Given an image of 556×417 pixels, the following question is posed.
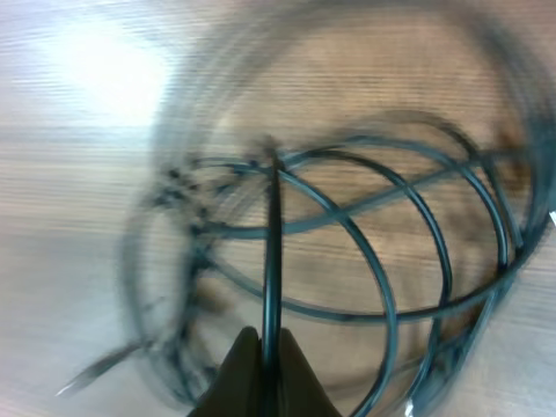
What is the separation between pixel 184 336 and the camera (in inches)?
8.21

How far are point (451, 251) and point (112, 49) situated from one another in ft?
0.61

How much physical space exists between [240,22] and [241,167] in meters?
0.07

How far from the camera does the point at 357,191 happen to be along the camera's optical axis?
6.75 inches

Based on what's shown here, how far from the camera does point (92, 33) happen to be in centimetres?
18.3

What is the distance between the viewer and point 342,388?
19.4cm

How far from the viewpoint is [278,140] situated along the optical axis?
0.572 ft

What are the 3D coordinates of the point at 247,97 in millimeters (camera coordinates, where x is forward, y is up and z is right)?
(173, 51, -14)

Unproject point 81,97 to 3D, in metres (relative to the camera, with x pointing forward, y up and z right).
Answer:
(0.191, 0.058, -0.102)

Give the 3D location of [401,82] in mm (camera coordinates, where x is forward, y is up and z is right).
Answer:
(158, 53, 52)

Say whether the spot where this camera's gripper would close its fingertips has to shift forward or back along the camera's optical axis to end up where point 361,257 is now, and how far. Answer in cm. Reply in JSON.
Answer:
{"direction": "forward", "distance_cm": 8.2}

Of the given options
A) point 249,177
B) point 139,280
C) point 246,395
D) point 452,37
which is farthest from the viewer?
point 139,280

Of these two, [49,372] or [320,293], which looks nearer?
[320,293]

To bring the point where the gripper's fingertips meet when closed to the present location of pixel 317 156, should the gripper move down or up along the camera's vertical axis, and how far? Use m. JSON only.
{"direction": "up", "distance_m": 0.058}

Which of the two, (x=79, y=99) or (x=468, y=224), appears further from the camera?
(x=79, y=99)

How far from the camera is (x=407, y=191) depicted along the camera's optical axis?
166 mm

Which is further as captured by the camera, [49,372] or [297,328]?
[49,372]

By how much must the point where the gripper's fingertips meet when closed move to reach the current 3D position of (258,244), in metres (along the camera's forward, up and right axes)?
(0.092, 0.016, -0.007)

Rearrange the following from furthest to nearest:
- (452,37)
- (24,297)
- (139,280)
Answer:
(24,297)
(139,280)
(452,37)

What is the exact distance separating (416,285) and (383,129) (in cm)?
7.3

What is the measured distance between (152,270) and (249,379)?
152 millimetres

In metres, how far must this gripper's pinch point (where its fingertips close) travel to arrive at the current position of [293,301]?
0.10

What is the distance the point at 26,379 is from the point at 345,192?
0.24 meters

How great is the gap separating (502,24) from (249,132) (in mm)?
110

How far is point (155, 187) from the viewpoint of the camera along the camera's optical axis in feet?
0.63

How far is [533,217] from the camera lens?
15.8 cm

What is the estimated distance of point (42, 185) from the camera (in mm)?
209
